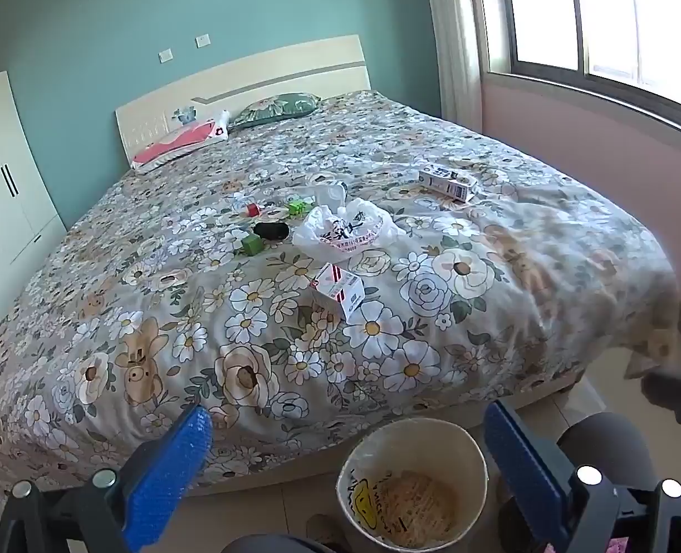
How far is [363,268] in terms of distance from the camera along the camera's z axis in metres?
0.503

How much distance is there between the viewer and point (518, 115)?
5.234 feet

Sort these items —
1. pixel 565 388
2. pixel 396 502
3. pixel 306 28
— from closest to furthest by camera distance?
pixel 396 502
pixel 565 388
pixel 306 28

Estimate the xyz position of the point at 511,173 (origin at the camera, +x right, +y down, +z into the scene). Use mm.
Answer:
(402, -254, 715)

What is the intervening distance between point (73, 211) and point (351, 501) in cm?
297.6

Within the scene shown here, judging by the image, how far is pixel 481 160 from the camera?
31.75 inches

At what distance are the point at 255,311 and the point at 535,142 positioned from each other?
1.761 metres

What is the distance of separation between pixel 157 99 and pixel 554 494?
2.625 m

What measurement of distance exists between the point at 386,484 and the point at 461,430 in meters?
0.248

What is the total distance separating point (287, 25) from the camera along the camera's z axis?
1858mm

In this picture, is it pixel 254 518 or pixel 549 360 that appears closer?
pixel 549 360

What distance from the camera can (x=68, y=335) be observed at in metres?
0.537

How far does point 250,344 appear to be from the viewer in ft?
1.426

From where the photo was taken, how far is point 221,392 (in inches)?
16.57

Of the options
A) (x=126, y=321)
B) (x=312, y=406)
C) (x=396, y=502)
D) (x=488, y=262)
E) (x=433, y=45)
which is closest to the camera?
(x=312, y=406)

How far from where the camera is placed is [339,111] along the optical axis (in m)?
1.774

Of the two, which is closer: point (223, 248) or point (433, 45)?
point (223, 248)

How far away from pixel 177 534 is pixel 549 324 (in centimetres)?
101.7

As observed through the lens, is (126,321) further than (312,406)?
Yes

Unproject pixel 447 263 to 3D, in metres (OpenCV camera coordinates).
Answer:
(0.154, -0.020, 0.475)

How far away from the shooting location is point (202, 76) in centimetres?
190.6

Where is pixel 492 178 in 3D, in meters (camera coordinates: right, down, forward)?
(0.349, -0.235, 0.717)

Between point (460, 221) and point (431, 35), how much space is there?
2308mm
